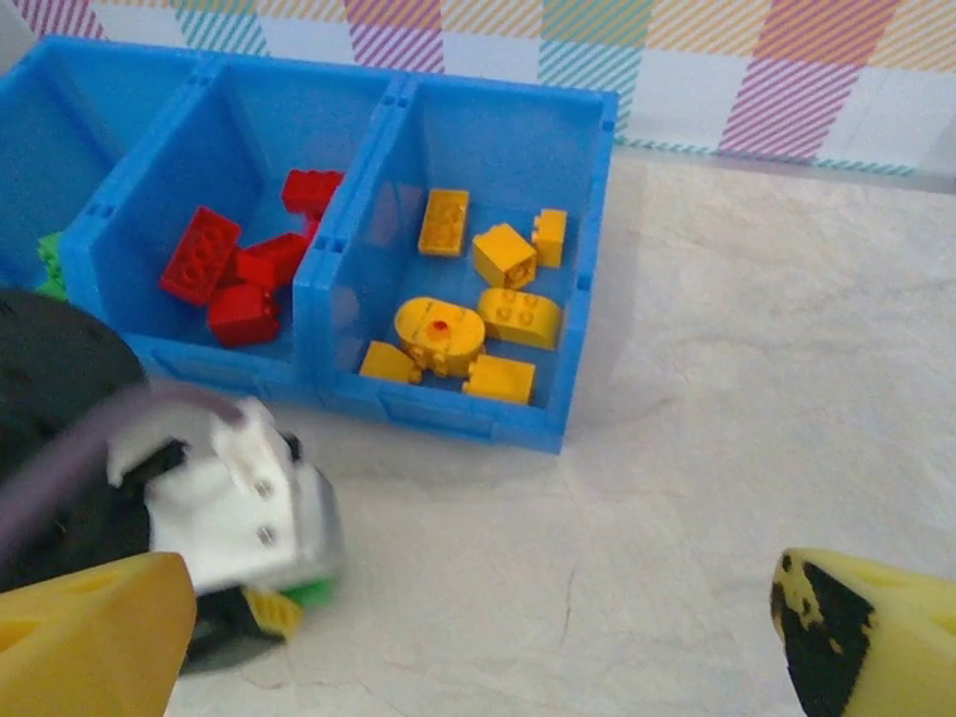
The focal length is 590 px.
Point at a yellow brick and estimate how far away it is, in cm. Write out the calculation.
Position in the image: (505, 260)
Edges: (480, 235), (529, 283)
Apparent size = sqrt((529 - 480)^2 + (283 - 235)^2) = 69 px
True size: about 5.3 cm
Distance = focal length * true size / apparent size = 590 * 5.3 / 69 = 45.3 cm
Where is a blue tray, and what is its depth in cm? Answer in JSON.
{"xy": [190, 141], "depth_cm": 41.9}
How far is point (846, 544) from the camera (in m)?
0.35
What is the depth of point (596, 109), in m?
0.40
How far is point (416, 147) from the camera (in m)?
0.43
